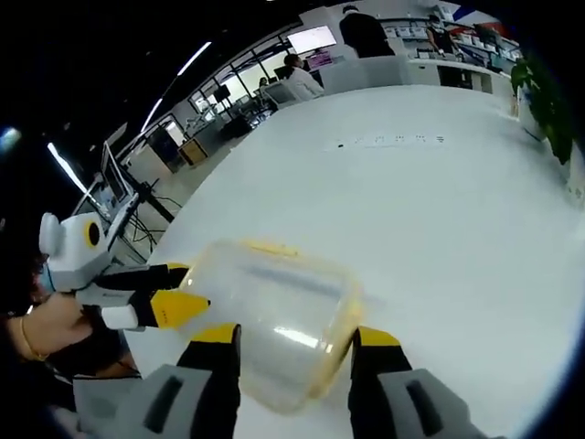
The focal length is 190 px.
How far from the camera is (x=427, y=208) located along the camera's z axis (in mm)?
187

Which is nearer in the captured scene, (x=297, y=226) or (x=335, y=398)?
(x=335, y=398)

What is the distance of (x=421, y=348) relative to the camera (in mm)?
114

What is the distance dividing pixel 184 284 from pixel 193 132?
17.248 ft

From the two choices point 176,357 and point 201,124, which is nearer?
point 176,357

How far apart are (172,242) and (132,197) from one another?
0.29 m

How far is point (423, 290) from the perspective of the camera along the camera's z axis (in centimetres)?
14.3

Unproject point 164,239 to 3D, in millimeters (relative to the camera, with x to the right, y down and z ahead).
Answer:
(-389, 13, 486)

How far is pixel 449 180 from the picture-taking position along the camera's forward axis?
0.625ft

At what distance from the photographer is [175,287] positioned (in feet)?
0.62

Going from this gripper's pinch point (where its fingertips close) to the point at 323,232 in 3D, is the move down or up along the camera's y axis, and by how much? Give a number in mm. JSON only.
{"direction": "up", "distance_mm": 58}

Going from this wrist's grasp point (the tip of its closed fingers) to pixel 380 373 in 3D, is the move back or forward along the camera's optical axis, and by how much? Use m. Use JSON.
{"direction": "back", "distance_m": 0.070}

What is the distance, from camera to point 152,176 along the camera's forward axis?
4.33m

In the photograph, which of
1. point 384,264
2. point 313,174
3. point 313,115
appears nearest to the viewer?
point 384,264

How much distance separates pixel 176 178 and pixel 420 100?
4867 millimetres

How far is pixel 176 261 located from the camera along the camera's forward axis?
1.196ft

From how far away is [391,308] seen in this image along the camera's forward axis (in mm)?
149

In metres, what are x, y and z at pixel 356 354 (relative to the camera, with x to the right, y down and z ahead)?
(0.033, 0.064, 0.085)

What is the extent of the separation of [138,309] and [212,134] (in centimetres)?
484.6

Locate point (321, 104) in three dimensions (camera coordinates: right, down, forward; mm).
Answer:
(106, -497, 611)

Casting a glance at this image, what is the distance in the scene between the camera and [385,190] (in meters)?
0.23

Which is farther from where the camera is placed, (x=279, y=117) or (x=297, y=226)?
(x=279, y=117)

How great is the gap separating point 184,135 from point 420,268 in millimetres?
5817

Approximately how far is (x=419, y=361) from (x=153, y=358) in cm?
40.0

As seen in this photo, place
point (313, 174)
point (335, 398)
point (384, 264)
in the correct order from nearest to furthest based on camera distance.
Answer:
point (335, 398)
point (384, 264)
point (313, 174)

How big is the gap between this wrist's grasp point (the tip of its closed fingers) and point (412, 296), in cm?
9.9

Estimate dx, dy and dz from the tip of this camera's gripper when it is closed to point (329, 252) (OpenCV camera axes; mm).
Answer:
(29, -35, 88)
